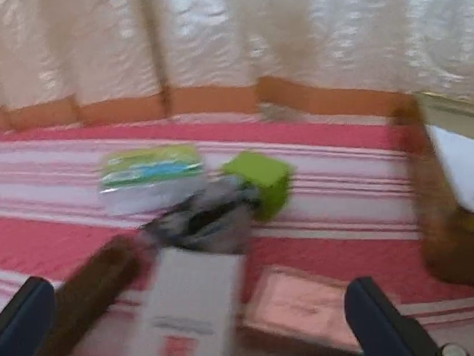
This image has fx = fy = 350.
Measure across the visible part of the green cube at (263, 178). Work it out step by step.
True size ≈ 4.8 cm
Opposite edges: (244, 151), (284, 206)
Size in pixels = √((284 − 244)² + (206 − 151)²) = 68 px
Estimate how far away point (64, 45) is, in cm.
30.8
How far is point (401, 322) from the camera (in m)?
0.08
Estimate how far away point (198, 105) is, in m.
0.34
